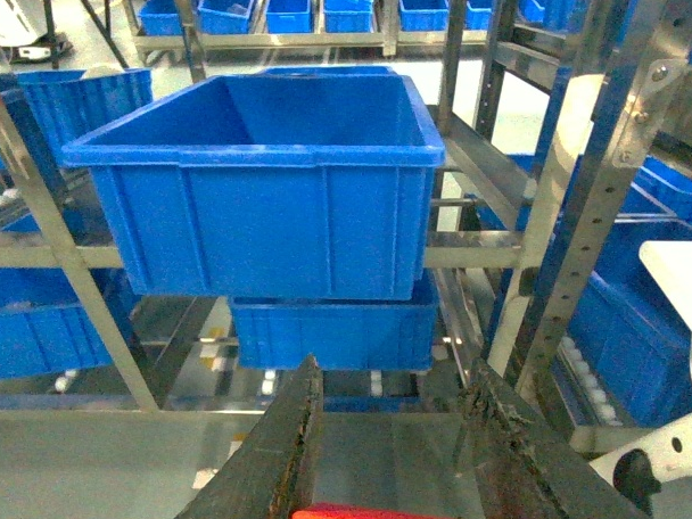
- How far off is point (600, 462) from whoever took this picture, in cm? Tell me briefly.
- Roughly 72.8 cm.
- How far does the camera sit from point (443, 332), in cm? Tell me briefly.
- 115.6 cm or so.
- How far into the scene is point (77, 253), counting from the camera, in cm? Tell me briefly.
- Roughly 65.5 cm.
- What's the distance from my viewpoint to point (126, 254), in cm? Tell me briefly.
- 48.3 cm from the camera.
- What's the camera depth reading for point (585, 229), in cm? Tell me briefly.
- 64.4 cm.
